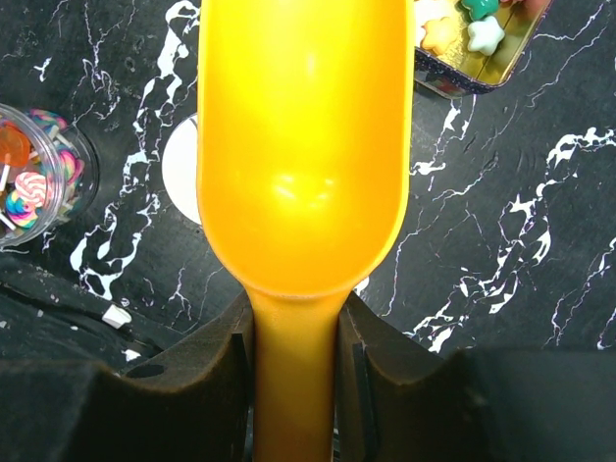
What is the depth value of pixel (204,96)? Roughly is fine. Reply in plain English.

The distance between the lens and pixel (204,96) is 5 in.

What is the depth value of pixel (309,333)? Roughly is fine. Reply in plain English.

The distance between the lens and pixel (309,333) is 4 in.

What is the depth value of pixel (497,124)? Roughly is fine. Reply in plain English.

The distance between the lens and pixel (497,124) is 12 in.

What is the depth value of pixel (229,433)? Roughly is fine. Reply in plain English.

The distance between the lens and pixel (229,433) is 3 in.

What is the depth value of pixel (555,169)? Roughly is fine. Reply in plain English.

The distance between the lens and pixel (555,169) is 13 in.

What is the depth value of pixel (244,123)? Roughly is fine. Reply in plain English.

The distance between the lens and pixel (244,123) is 5 in.

